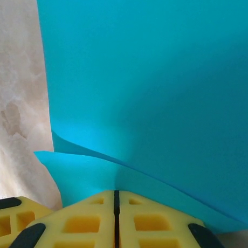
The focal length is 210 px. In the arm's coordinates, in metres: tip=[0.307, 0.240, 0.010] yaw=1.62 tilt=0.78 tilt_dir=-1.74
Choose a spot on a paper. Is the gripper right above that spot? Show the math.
Paper: at (171, 86)
Where the gripper would land: (121, 198)
Error right in the picture ≈ 0.021 m
Error up in the picture ≈ 0.052 m
Picture right, in the arm's axes = (cos(yaw), sin(yaw)) = (cos(1.62), sin(1.62)) = (-0.049, 0.999)
Picture up, in the arm's axes = (-sin(yaw), cos(yaw)) = (-0.999, -0.049)
Move = error right × picture right + error up × picture up = 0.021 × (-0.049, 0.999) + 0.052 × (-0.999, -0.049) = (-0.053, 0.018) m
Goal = tip + move = (0.307, 0.240) + (-0.053, 0.018) = (0.254, 0.258) m
Distance to move = √((-0.053)² + 0.018²) = 0.056 m
Lined up (within 0.02 m)? 0.056 ≥ 0.02, so no
